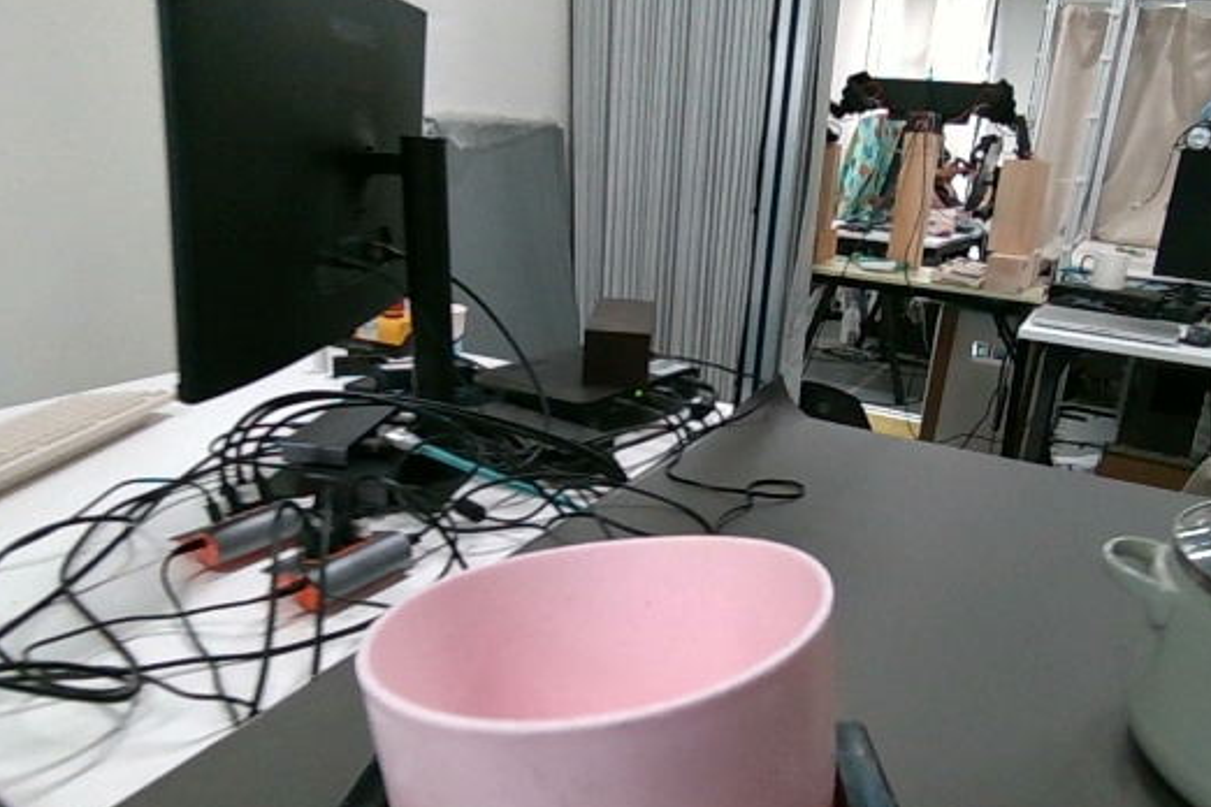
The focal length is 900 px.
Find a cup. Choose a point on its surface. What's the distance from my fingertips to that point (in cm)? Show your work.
Where the fingertips would meet: at (633, 801), depth ≈ 16.4 cm
Cup: at (604, 757), depth ≈ 10.3 cm
Forward = object depth − fingertip depth = 10.3 − 16.4 = -6.1 cm
Right of the fingertips ≈ 0.1 cm
Down from the fingertips ≈ -2.8 cm
Distance = √(forward² + right² + down²) = √((-6.1)² + 0.1² + (-2.8)²) = 6.7 cm
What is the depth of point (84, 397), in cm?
104.7
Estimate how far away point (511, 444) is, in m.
0.875
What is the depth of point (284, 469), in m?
0.794
